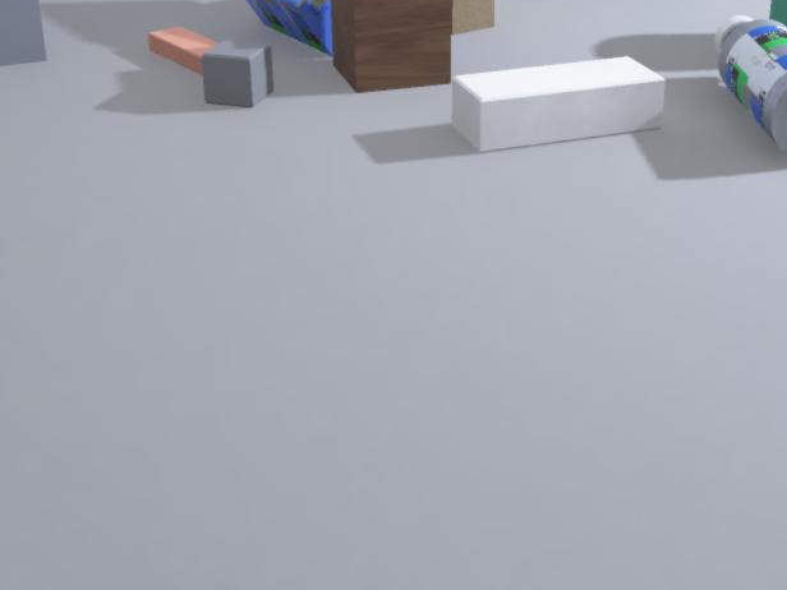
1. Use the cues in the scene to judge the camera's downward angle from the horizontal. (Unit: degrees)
27 degrees
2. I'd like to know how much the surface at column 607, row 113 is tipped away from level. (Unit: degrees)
90 degrees
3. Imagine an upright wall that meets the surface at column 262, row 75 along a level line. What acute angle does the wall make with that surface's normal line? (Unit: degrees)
90 degrees
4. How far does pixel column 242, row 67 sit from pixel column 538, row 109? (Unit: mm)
187mm
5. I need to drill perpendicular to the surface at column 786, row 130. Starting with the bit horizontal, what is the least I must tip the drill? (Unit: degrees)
0 degrees
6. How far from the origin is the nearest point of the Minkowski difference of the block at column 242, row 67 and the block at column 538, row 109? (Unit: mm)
126mm
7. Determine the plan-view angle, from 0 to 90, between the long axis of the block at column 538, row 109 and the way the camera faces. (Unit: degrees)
73 degrees
